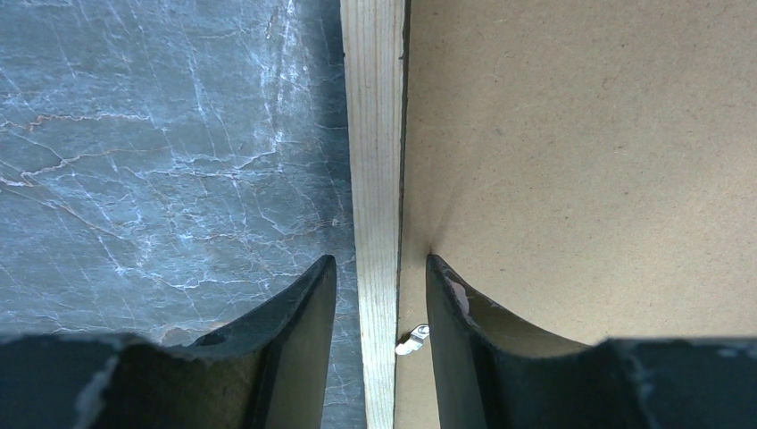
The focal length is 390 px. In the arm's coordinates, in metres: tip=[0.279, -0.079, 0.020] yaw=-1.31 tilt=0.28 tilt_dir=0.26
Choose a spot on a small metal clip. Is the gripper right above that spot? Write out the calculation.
Small metal clip: pixel (408, 346)
Where the gripper would land: (379, 253)
Offset right in the picture ≈ 0.014 m
Offset up in the picture ≈ -0.073 m
Picture right, in the arm's axes = (cos(yaw), sin(yaw)) = (cos(-1.31), sin(-1.31)) = (0.258, -0.966)
Picture up, in the arm's axes = (-sin(yaw), cos(yaw)) = (0.966, 0.258)
Move = offset right * picture right + offset up * picture up = 0.014 * (0.258, -0.966) + (-0.073) * (0.966, 0.258) = (-0.067, -0.032) m
Goal = tip + move = (0.279, -0.079) + (-0.067, -0.032) = (0.212, -0.111) m
Length of the move = sqrt((-0.067)^2 + (-0.032)^2) = 0.074 m
Lined up (within 0.02 m)? 0.074 >= 0.02, so no
